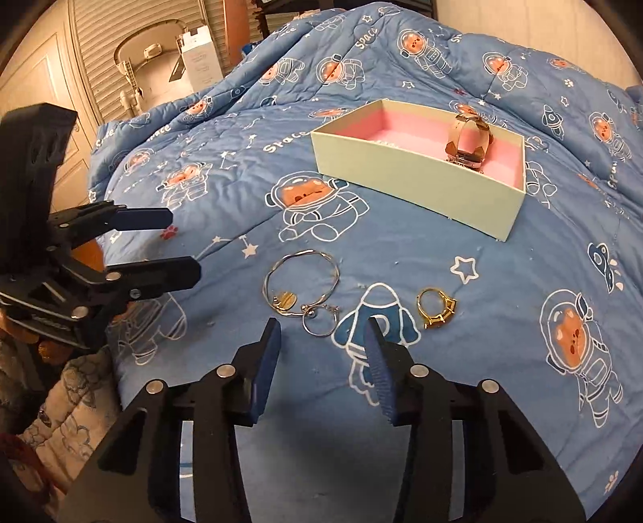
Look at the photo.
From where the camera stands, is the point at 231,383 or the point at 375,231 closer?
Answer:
The point at 231,383.
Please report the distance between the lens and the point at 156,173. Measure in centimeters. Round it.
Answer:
33 centimetres.
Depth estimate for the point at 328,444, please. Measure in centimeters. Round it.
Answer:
9 centimetres.
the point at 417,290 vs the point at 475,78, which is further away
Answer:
The point at 475,78.
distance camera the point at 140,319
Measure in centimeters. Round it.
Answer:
14 centimetres.
